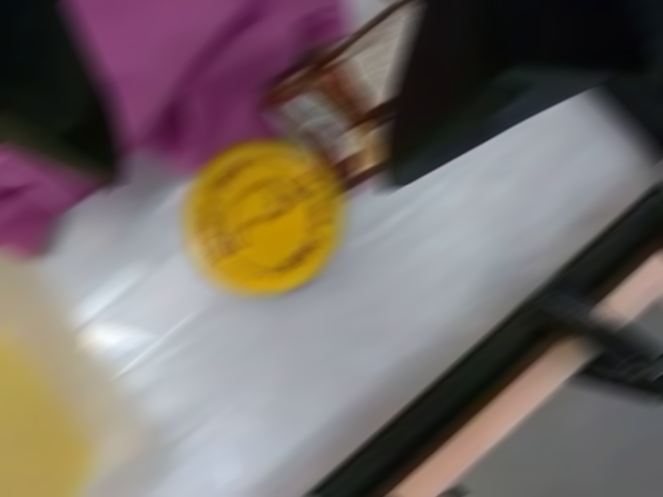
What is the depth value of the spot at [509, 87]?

~0.061 m

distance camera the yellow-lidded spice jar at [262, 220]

~0.229 m

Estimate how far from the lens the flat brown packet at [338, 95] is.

~0.238 m

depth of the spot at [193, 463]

~0.231 m

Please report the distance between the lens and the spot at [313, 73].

~0.235 m

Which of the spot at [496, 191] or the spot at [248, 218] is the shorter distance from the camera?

the spot at [248, 218]

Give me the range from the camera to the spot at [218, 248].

~0.225 m

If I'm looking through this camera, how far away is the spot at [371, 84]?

~0.244 m

